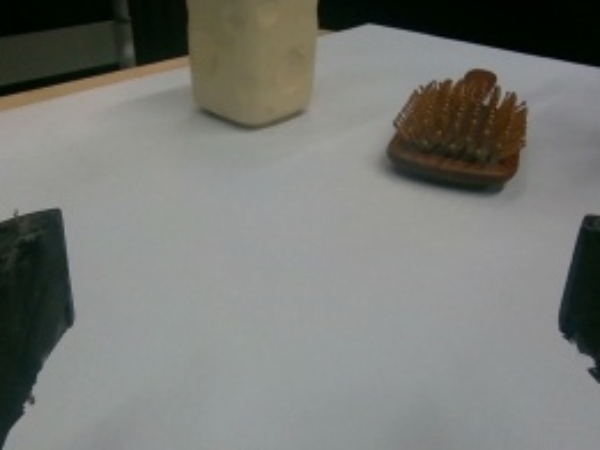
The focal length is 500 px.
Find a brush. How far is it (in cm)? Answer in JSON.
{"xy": [460, 132], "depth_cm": 32.6}
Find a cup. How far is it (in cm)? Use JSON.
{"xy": [254, 42], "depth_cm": 35.3}
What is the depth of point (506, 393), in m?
0.185
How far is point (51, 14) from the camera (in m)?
1.809
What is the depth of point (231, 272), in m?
0.242
